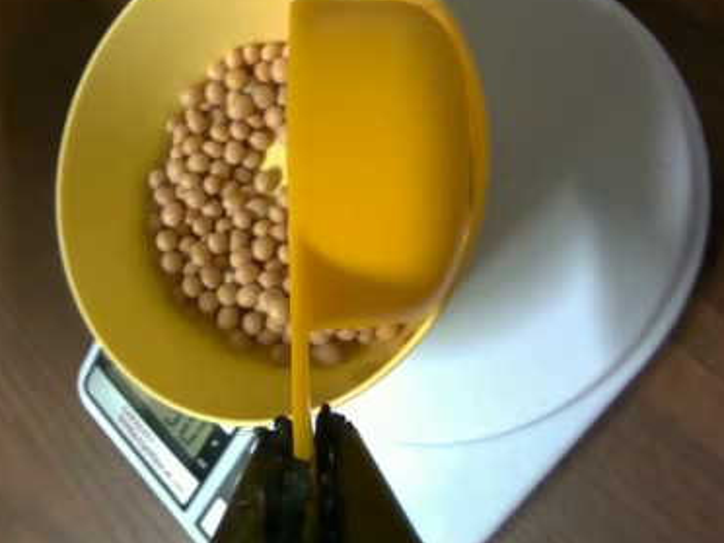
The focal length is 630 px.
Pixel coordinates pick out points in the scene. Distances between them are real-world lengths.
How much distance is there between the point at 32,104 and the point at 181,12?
17.6cm

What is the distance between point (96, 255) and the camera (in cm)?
16.2

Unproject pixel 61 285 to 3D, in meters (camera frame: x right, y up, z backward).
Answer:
(-0.138, -0.006, -0.277)

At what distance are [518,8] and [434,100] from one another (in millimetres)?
85

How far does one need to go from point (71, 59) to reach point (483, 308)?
0.231 meters

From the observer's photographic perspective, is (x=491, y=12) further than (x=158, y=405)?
No

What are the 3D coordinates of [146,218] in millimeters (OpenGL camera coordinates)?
(-61, 15, -174)

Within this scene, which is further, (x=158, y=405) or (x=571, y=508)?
(x=158, y=405)

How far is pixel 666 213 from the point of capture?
6.17 inches

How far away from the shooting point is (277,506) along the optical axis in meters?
0.069

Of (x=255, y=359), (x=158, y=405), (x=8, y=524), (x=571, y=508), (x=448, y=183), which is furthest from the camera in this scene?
(x=8, y=524)

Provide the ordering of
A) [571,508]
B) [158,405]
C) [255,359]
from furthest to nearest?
[158,405], [571,508], [255,359]

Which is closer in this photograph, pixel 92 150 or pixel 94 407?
pixel 92 150

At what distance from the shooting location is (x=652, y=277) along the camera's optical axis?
0.158 m

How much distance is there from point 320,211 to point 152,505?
206mm

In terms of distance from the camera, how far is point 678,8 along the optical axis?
192 millimetres

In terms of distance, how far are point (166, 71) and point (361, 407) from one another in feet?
0.364

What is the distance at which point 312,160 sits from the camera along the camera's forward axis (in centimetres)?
9.4

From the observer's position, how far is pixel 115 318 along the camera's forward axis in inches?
6.22

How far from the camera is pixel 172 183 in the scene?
0.570 feet

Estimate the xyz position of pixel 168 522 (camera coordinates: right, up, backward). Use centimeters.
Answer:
(-7.8, -10.1, -24.9)

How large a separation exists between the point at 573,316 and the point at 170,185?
112 mm

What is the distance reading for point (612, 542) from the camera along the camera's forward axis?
192mm
